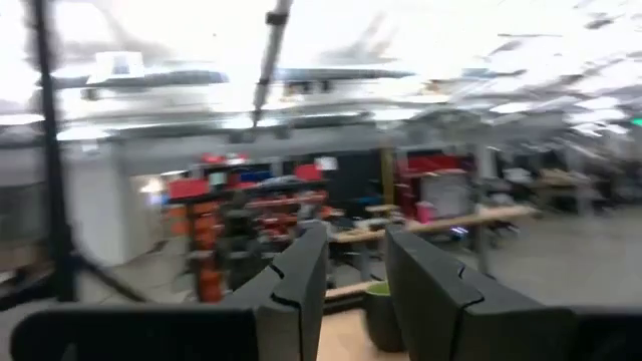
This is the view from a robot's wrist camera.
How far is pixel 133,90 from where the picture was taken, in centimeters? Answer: Roughly 412.0 centimeters.
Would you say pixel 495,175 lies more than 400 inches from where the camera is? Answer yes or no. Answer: no
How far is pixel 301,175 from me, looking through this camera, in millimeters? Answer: That's 2503 millimeters.
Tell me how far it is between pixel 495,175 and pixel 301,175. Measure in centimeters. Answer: That's roughly 423.7 centimeters.
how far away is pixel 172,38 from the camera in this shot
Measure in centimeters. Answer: Roughly 350.3 centimeters.
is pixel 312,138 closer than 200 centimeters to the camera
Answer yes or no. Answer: no
